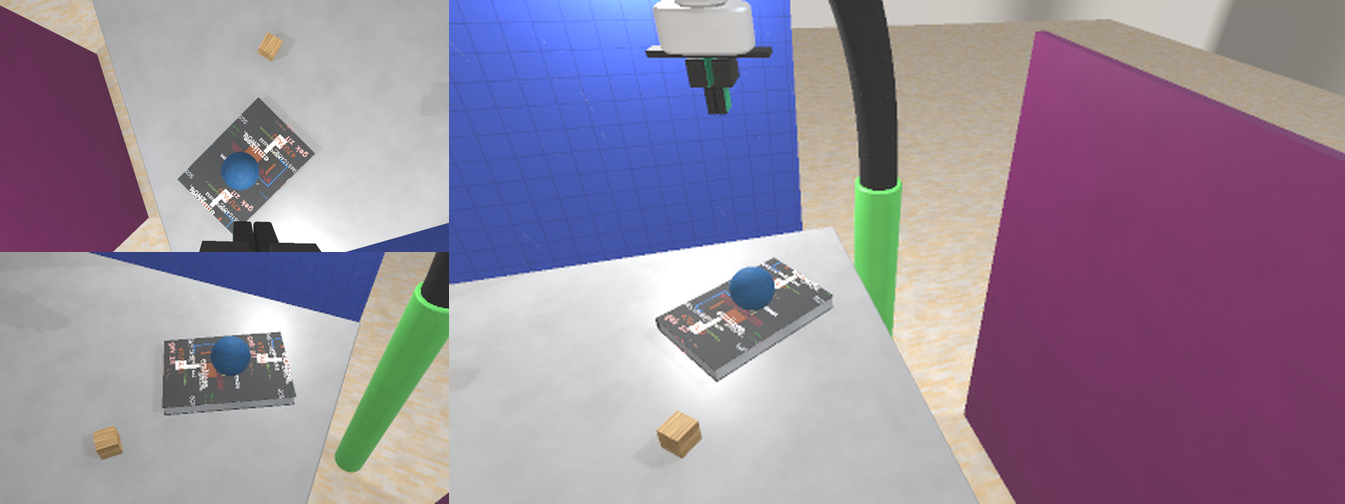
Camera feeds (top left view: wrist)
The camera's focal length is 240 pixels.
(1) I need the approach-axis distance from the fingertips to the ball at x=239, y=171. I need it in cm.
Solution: 21.0 cm
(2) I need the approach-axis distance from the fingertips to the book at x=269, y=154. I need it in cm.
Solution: 26.5 cm
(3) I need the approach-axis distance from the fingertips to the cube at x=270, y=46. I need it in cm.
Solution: 25.6 cm
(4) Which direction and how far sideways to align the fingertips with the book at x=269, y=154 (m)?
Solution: right 0.048 m
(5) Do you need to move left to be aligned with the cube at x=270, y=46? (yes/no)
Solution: no
